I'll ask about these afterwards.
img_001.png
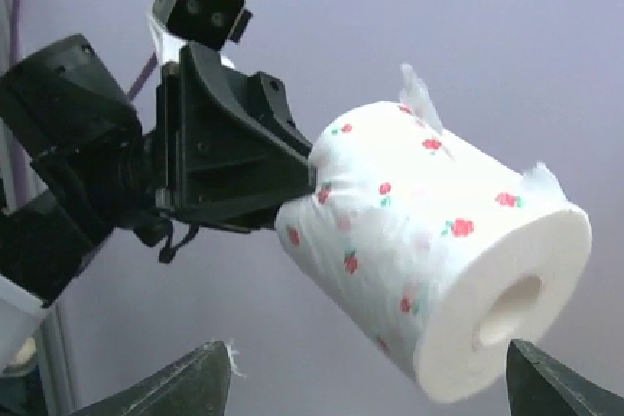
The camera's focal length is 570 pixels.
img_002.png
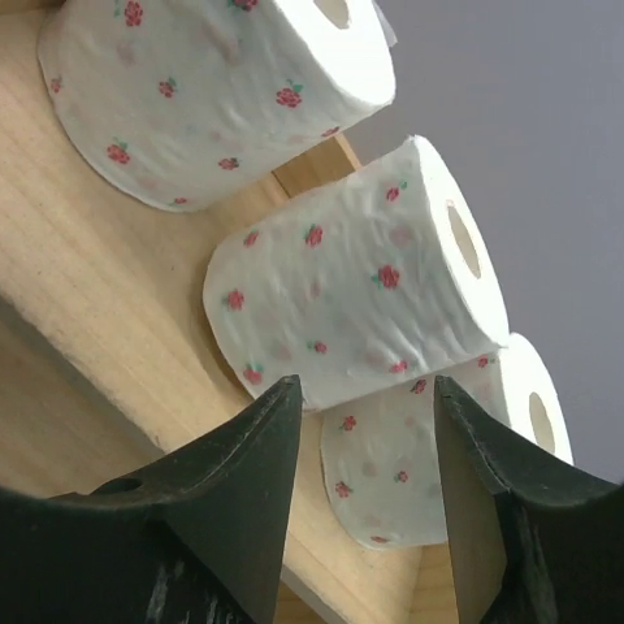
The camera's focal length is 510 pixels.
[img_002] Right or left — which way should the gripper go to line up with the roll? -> Left.
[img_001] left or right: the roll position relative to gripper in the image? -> Right.
